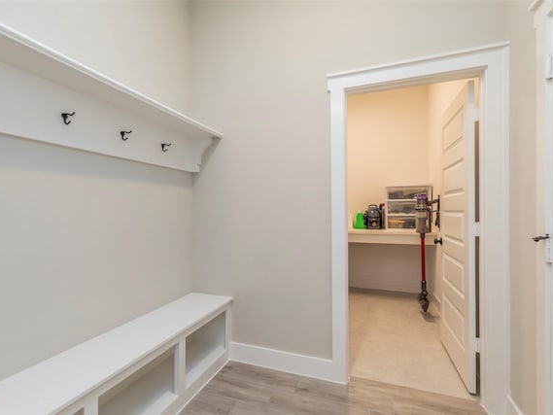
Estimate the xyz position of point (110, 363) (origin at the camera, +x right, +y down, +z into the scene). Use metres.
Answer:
(-0.75, 0.70, 1.20)

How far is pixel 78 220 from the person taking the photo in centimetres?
136

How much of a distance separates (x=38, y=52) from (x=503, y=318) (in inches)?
98.1

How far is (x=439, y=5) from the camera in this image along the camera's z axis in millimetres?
1647

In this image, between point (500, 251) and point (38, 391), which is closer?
point (38, 391)

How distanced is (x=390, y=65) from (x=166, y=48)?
1.58 meters

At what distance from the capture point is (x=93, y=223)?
56.4 inches

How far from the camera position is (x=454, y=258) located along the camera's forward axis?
6.82 ft

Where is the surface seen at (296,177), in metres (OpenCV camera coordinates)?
(0.14, -0.22, 1.95)

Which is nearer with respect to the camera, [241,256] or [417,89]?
[241,256]

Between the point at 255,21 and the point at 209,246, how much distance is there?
177 centimetres

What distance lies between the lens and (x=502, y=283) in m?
1.55

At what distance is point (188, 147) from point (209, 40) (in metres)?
0.92

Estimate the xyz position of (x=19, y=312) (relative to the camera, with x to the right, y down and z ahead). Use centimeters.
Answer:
(-108, 44, 112)

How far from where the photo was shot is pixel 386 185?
12.6ft

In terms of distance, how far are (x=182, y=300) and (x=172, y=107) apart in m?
1.46

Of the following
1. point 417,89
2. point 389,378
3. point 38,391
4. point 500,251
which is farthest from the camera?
point 417,89

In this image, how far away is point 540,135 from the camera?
124 centimetres

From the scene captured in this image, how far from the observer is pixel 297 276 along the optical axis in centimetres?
196

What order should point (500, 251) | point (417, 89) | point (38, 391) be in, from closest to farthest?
1. point (38, 391)
2. point (500, 251)
3. point (417, 89)

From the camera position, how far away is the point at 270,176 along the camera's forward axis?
202cm

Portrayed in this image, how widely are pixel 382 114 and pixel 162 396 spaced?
3961 millimetres
